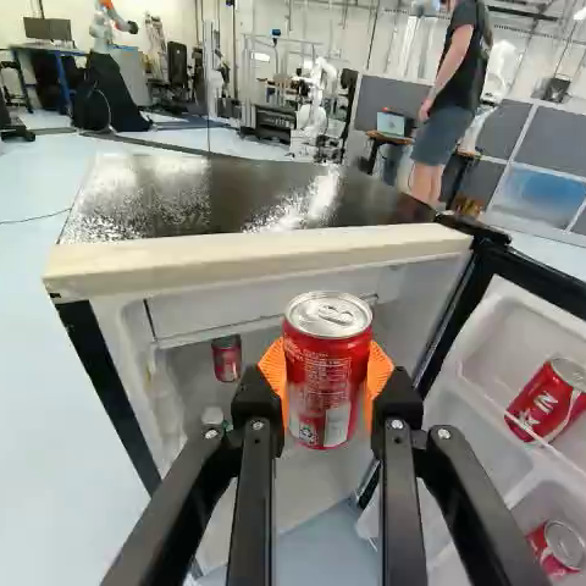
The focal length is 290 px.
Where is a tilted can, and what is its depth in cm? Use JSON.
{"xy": [556, 399], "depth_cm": 30.9}
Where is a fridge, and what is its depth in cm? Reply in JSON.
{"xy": [259, 259], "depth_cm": 26.5}
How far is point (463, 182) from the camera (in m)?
3.29
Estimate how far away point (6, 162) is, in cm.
270.7
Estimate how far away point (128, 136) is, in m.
4.28
